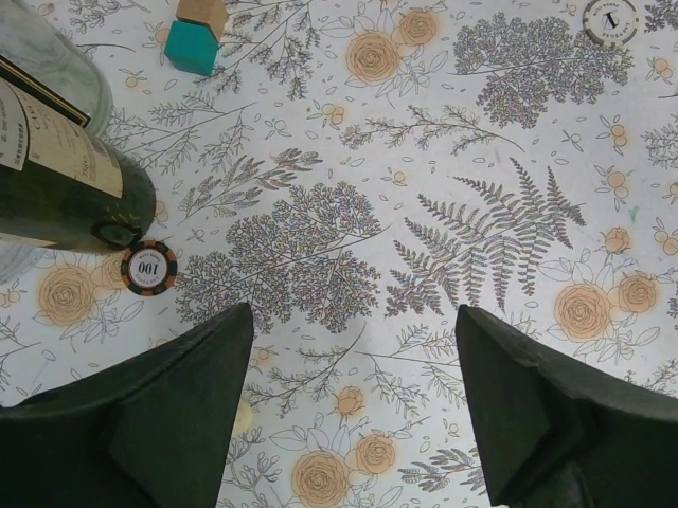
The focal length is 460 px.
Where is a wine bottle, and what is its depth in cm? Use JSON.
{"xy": [21, 180], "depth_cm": 19.7}
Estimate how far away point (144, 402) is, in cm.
7.5
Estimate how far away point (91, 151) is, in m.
0.247
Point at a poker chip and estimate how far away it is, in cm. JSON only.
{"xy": [149, 267], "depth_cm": 32.0}
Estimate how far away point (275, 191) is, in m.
0.327
